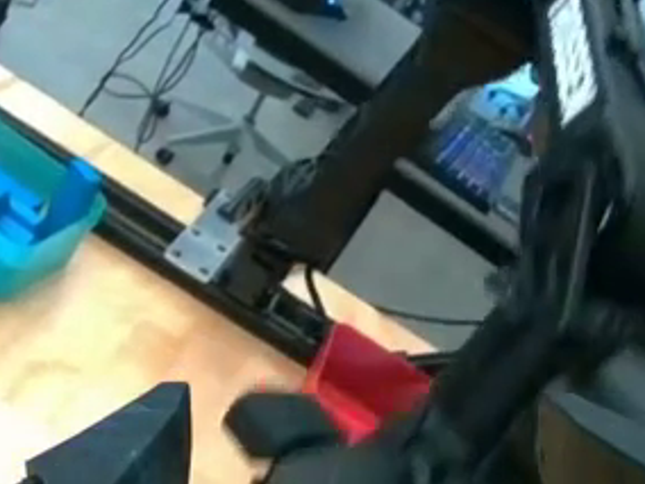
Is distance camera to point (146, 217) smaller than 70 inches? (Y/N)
Y.
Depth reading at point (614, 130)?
About 11.2 inches from the camera.
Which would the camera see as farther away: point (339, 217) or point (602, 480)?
Point (339, 217) is the farther one.
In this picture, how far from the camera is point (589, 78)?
About 12.5 inches.
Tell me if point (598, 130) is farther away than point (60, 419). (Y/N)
N.
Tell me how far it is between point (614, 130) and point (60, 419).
It's about 16.4 inches.
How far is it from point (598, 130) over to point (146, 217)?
Approximately 21.7 inches.
